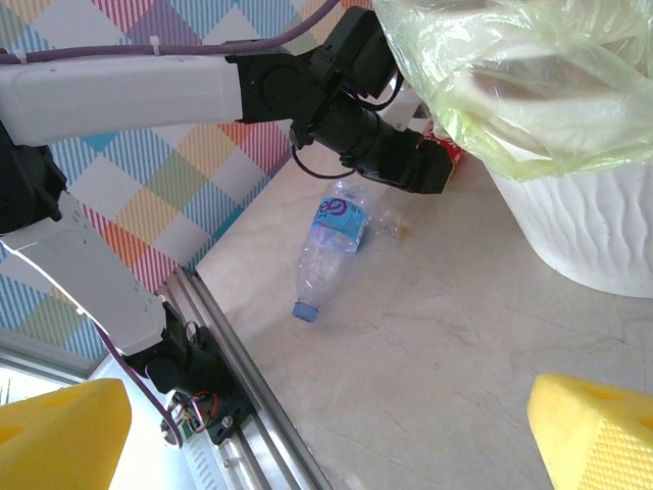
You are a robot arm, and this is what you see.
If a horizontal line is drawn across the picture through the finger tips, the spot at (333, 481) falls below it.
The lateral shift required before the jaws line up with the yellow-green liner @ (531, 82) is 87 mm to the right.
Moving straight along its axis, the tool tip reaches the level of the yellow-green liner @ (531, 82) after 115 mm.
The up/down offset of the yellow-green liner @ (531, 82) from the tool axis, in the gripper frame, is 61 mm up.
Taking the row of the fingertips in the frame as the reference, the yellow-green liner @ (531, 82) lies above it.
